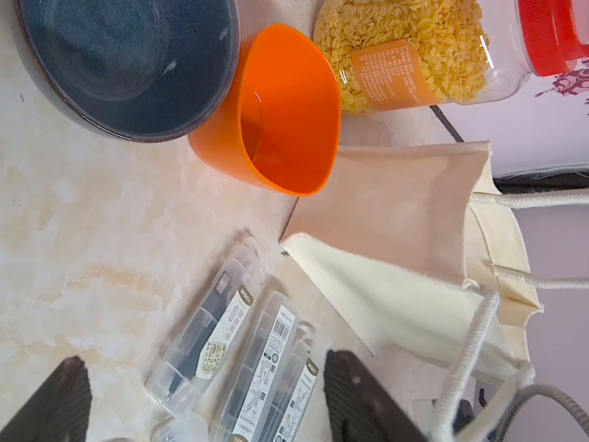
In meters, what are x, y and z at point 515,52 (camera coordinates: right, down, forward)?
(0.166, -0.126, 0.337)

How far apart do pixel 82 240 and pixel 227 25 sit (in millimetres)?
164

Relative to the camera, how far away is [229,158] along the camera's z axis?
0.263m

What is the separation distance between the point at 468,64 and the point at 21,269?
1.215 ft

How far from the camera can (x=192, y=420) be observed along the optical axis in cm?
31.5

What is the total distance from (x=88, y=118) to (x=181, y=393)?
20.8 cm

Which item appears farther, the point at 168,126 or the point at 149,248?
the point at 149,248

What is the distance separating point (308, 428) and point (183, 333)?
208mm

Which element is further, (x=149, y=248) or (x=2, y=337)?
(x=149, y=248)

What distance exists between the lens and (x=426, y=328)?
0.421 metres

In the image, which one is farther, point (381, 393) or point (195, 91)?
point (195, 91)

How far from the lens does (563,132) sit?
0.775m

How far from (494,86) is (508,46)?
4.2 cm

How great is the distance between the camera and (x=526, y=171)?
92.3 centimetres

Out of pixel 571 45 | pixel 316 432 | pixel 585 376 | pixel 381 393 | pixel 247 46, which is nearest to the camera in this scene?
pixel 381 393

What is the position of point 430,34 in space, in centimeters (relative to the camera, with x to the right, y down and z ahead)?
(11.1, -14.9, 34.7)

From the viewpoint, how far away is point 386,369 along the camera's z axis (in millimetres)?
569

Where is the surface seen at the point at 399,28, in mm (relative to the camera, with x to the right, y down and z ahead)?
(89, -160, 354)

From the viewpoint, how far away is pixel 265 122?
1.161ft

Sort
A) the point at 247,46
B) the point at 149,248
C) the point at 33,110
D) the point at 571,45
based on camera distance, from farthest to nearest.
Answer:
1. the point at 571,45
2. the point at 149,248
3. the point at 247,46
4. the point at 33,110

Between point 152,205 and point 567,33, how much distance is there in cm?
32.0

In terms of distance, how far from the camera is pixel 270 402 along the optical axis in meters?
0.364

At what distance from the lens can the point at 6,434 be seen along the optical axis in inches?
2.53
